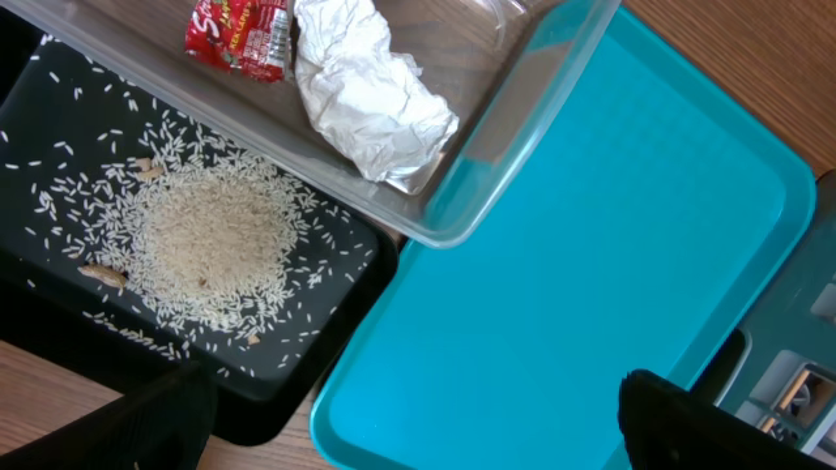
| finger alignment to the red snack wrapper | left by 11 cm, then up by 7 cm |
| L/R offset from the jaws to the teal tray at (602, 282) | right by 16 cm |
| forward gap from the gripper tips along the approach axis to the white tissue | 19 cm |
